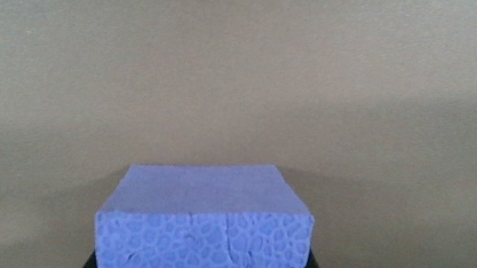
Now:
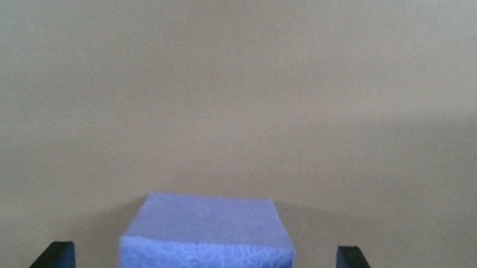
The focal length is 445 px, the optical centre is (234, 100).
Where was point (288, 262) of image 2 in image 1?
moved
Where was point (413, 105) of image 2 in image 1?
[431, 125]
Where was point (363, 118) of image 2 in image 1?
[372, 142]
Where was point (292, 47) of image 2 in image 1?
[287, 61]
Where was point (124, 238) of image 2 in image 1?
moved
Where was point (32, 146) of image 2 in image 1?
out of view
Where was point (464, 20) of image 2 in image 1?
out of view
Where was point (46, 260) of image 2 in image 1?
on the gripper
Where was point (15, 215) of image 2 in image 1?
out of view
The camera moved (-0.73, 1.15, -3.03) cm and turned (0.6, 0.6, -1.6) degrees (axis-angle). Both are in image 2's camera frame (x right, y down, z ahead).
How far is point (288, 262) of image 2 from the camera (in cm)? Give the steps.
Same point in image 1: it moved, so can't triangulate
Depth by eye ≈ 15.0 cm
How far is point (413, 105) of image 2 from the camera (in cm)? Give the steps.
Same point in image 1: (431, 125)
Lens distortion: small
Corrected for the turn = (431, 125) rotated by (-0.6, -0.6, 1.6) degrees = (425, 135)
Shift in y = 135 - 105 = 30 px
Pixels from centre = 135 - 100 = 35 px
Depth = (focal length · move down - pixels from centre · move ahead) / shift = (445 · 1.15 - 35 · (-3.03)) / 30 = (511.75 - (-106.05)) / 30 = 617.8 / 30 = 20.6 cm
